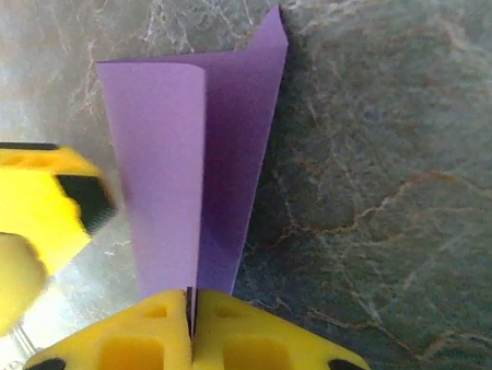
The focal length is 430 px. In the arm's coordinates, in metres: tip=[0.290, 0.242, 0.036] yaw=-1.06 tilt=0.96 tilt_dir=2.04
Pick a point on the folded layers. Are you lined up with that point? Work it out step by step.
Folded layers: pixel (194, 165)
Spot straight below the gripper: (261, 278)
Error right in the image: about -0.019 m
Error up in the image: about 0.025 m
Image right, in the arm's axes = (cos(yaw), sin(yaw)) = (cos(-1.06), sin(-1.06)) = (0.489, -0.872)
Image up, in the arm's axes = (-sin(yaw), cos(yaw)) = (0.872, 0.489)
Move = error right * image right + error up * image up = -0.019 * (0.489, -0.872) + 0.025 * (0.872, 0.489) = (0.013, 0.029) m
New position = tip + move = (0.290, 0.242) + (0.013, 0.029) = (0.303, 0.271) m
Length of the move = sqrt(0.013^2 + 0.029^2) = 0.032 m
Lined up (within 0.02 m)? 0.032 >= 0.02, so no
